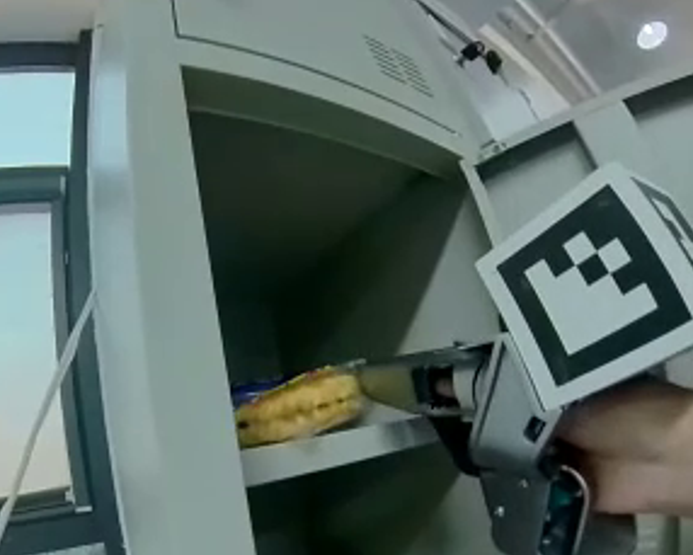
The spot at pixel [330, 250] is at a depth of 51.4 centimeters.
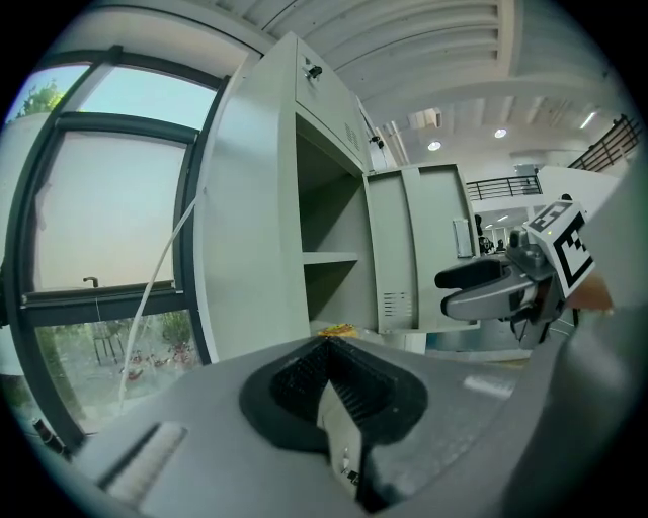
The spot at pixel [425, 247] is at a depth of 31.7 centimeters.
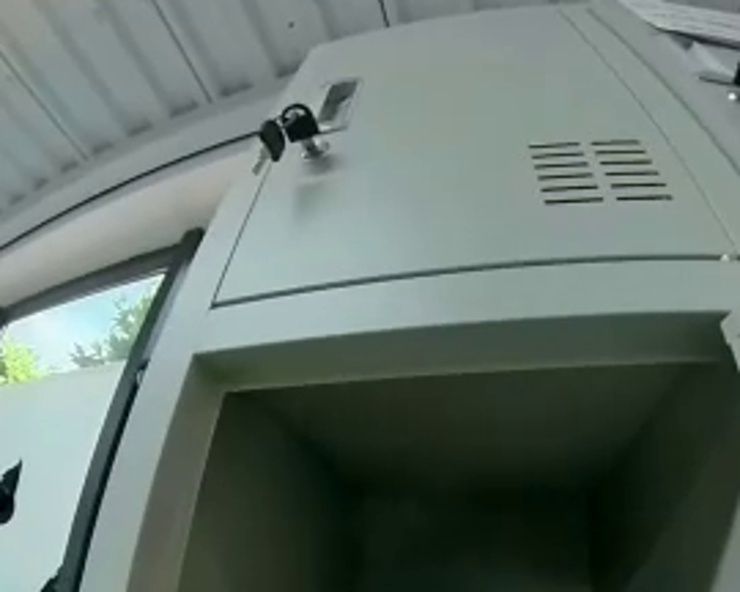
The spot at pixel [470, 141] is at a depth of 25.5 centimeters.
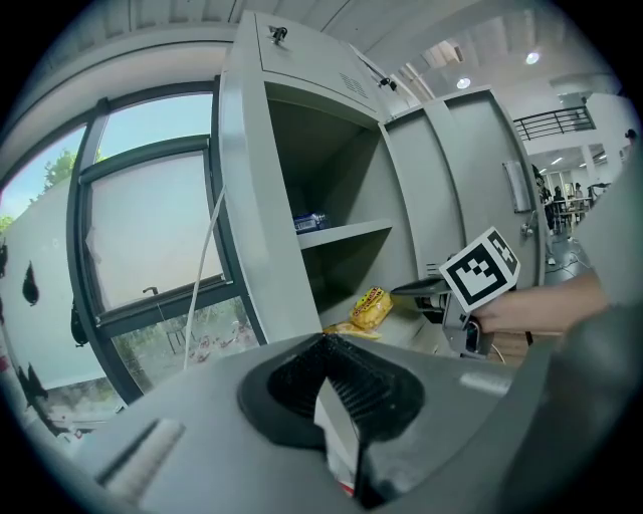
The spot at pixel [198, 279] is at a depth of 39.4 centimeters.
